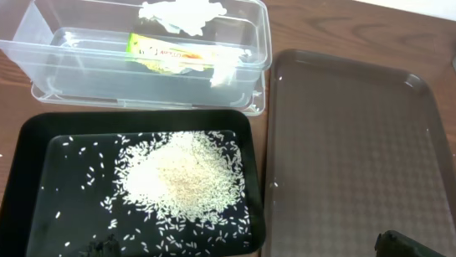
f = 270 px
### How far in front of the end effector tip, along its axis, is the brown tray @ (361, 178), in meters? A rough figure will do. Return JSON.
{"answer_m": 0.27}

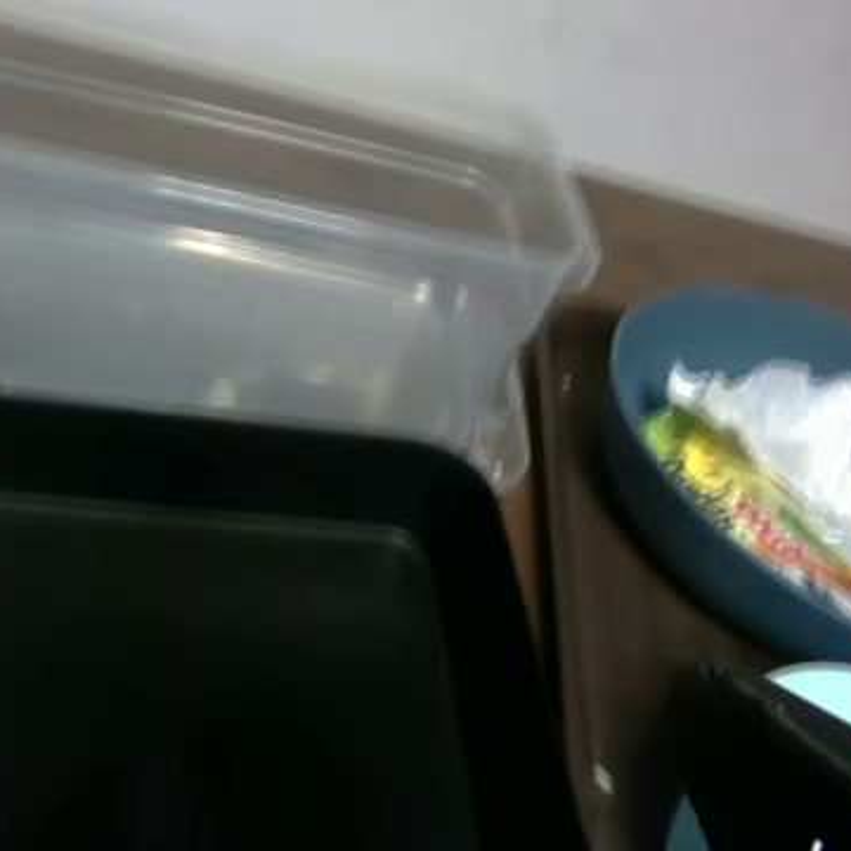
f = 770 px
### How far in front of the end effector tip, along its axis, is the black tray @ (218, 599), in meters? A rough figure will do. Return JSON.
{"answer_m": 0.12}

